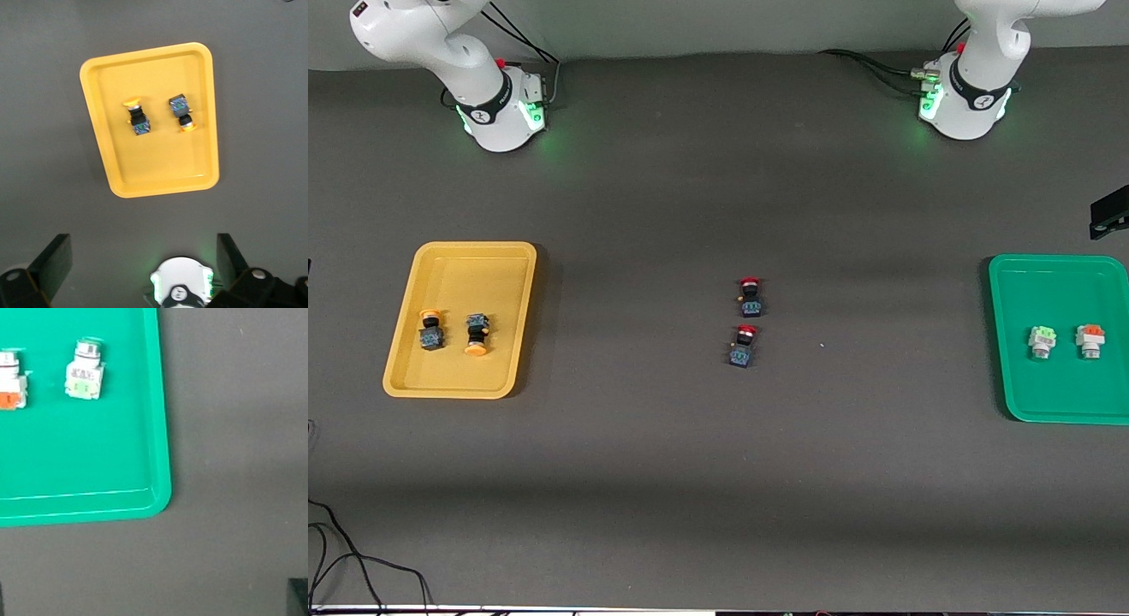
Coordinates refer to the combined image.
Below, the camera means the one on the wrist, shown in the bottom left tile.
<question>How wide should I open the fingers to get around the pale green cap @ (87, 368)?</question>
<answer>Measured across, the pale green cap @ (87, 368) comes to 0.041m.</answer>
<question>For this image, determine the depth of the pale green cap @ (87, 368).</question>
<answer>The distance between the lens and the pale green cap @ (87, 368) is 0.534m.</answer>
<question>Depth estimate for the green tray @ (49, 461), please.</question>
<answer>The z-distance from the camera to the green tray @ (49, 461) is 0.593m.</answer>
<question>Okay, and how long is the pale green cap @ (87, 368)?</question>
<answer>Judging from the image, the pale green cap @ (87, 368) is about 0.063m long.</answer>
